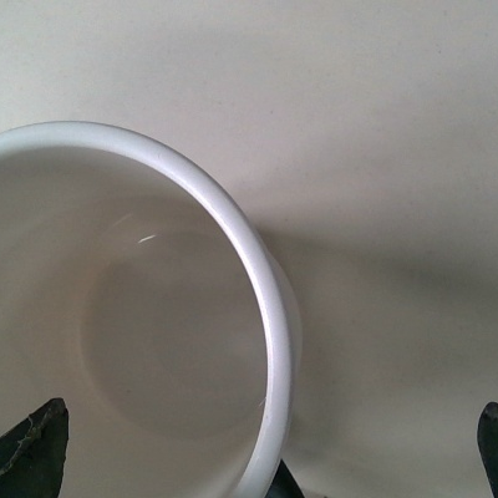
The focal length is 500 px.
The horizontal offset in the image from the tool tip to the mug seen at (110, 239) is 52 mm to the left.
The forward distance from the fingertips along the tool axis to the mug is 89 mm.
